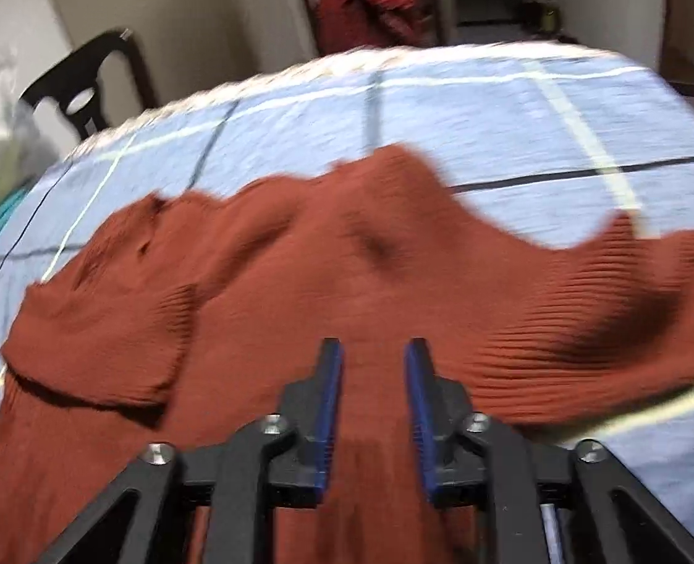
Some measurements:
Query: Give me the depth of pixel [589, 256]. I need it in m.
Result: Approx. 0.130 m.
Query: How far from the camera would you say pixel [598, 235] is, in m?
Result: Approx. 0.128 m.
Query: the depth at pixel [487, 355], in m?
Result: Approx. 0.137 m.
Query: In this picture, how far from the camera is pixel [525, 169], in m?
Result: Approx. 0.216 m.
Query: Tell me which of pixel [302, 316] and pixel [380, 425] is more distant from the lens.
Result: Pixel [302, 316].
Query: Camera-to-pixel [246, 406] range, in m?
Result: Approx. 0.156 m.
